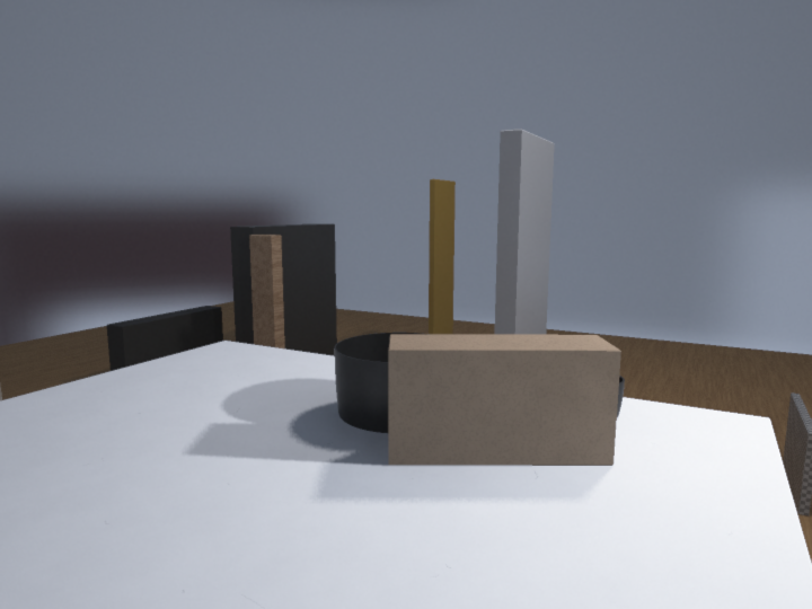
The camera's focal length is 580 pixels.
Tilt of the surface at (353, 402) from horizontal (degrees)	87°
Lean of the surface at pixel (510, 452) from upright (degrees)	0°
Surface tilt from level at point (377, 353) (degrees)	89°
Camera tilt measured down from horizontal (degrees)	9°
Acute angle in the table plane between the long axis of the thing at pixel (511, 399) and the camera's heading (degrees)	90°
